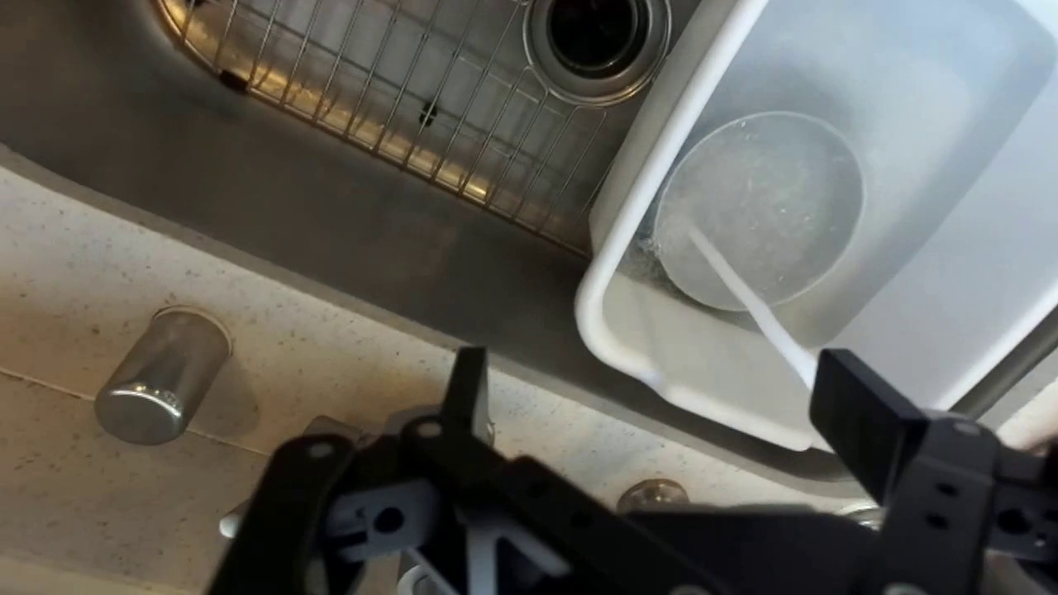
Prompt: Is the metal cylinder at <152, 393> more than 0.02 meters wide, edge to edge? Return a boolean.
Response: True

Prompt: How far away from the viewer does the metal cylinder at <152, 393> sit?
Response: Looks like 0.293 meters.

